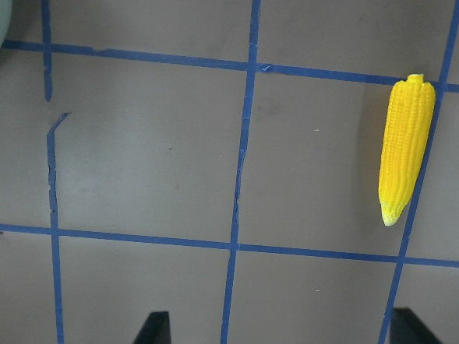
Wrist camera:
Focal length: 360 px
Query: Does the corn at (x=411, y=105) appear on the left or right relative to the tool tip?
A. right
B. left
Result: A
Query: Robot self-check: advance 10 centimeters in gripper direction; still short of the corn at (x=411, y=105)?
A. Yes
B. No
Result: A
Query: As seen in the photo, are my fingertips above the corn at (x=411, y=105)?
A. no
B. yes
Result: A
